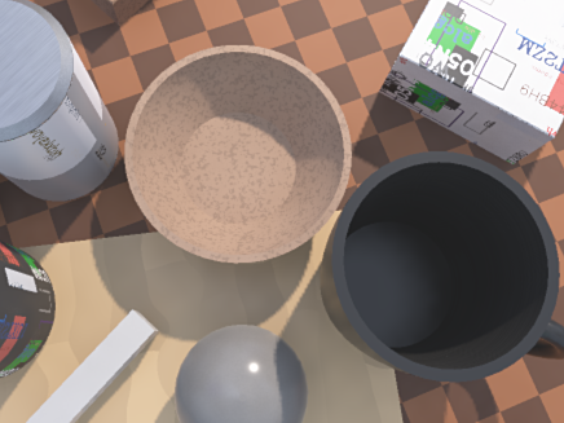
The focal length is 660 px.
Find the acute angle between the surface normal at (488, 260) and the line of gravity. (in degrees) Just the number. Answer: 85
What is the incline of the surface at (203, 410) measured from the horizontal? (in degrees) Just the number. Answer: 35
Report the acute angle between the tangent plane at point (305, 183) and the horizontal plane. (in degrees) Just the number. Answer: 51
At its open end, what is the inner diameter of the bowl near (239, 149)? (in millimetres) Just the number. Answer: 112
